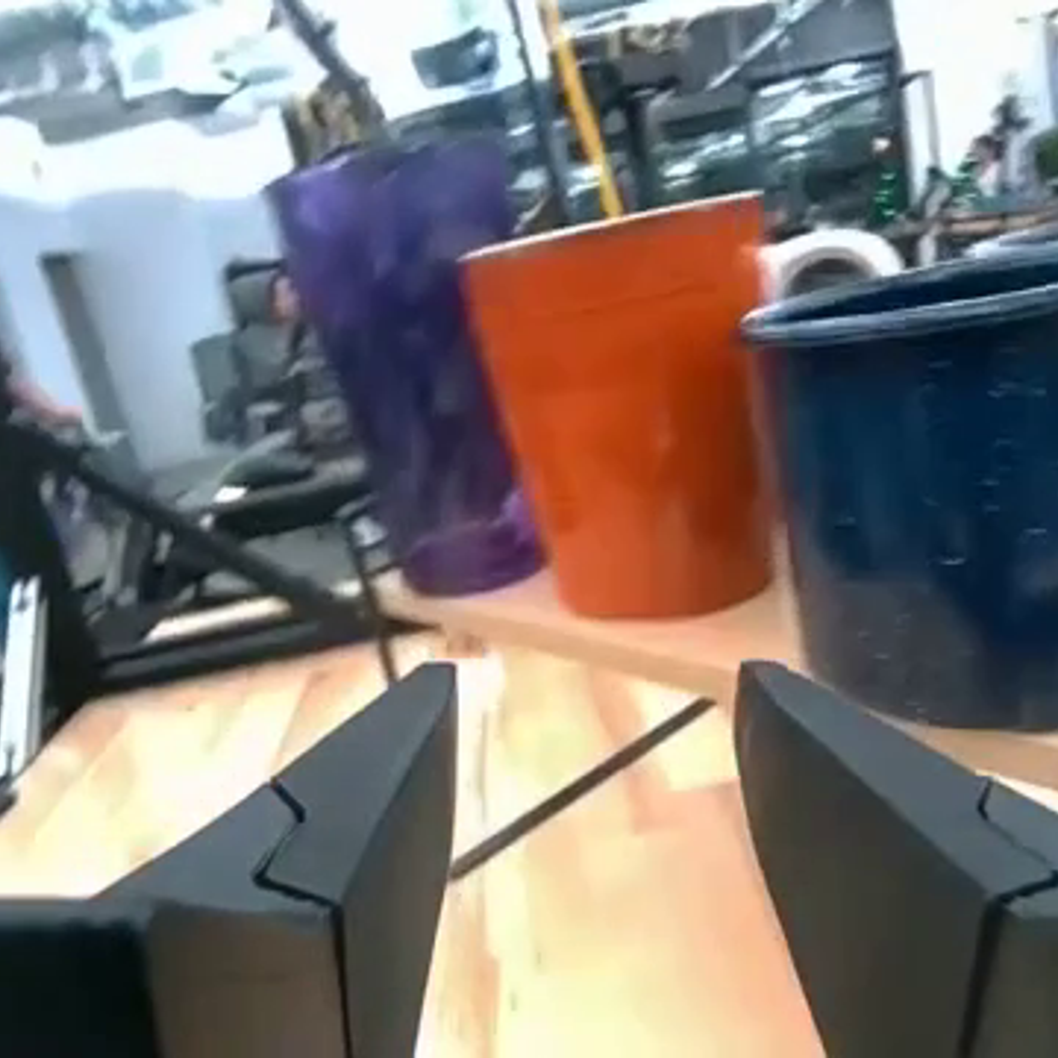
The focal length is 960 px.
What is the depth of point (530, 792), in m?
0.506
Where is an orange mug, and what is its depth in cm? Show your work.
Position in the image: (609, 298)
Endpoints: (606, 220), (689, 614)
Apparent size = √((689 − 606)² + (614 − 220)²) = 403 px
Real size ≈ 12.1 cm
Depth = focal length × real size ÷ apparent size = 960 × 12.1 ÷ 403 = 28.8 cm
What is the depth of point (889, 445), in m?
0.190
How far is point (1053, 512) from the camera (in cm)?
18.6
